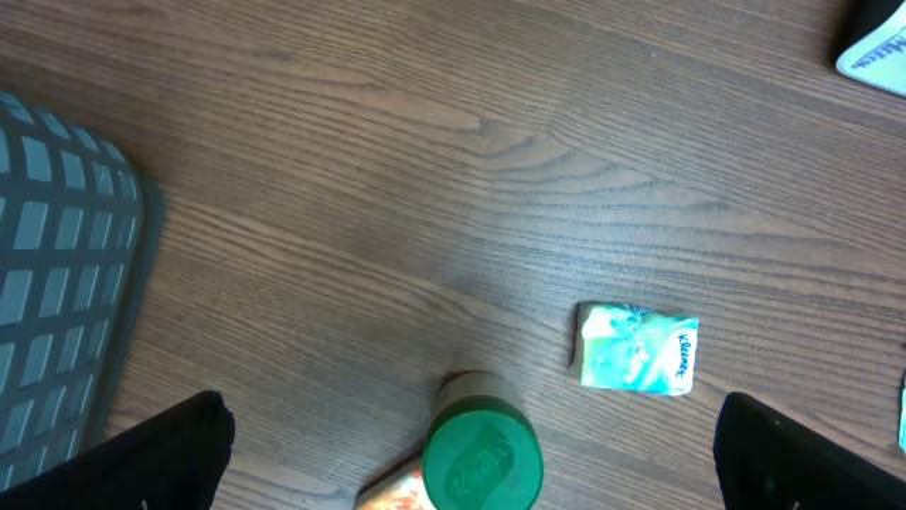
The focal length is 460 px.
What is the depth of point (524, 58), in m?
0.33
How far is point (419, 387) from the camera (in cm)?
32.6
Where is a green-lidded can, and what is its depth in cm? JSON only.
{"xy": [483, 462], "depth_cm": 23.9}
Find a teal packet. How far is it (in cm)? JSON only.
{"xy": [637, 344], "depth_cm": 29.4}
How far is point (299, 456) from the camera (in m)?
0.33
